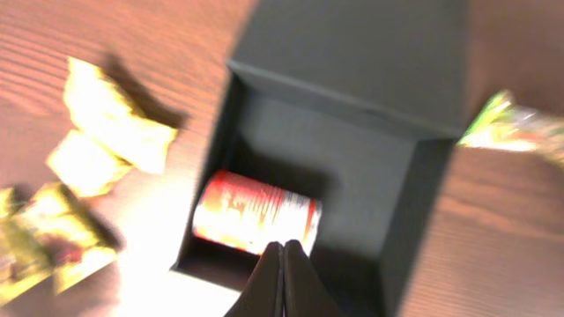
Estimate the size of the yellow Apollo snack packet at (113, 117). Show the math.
True size: about 14.6 cm
Edges: (67, 80), (165, 159)
Size in pixels = sqrt((165 - 67)^2 + (159 - 80)^2) = 126 px
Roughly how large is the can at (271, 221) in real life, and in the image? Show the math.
True size: about 10.6 cm
Edges: (199, 200), (316, 235)
Size in pixels = sqrt((316 - 199)^2 + (235 - 200)^2) = 122 px
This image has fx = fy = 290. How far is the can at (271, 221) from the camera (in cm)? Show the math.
Distance = focal length * true size / size in pixels = 290 * 10.6 / 122 = 25.2 cm
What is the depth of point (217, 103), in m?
0.315
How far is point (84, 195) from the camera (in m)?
0.324
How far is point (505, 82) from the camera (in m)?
0.303
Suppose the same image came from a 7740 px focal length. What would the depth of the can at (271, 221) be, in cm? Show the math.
Distance = focal length * true size / size in pixels = 7740 * 10.6 / 122 = 672.5 cm
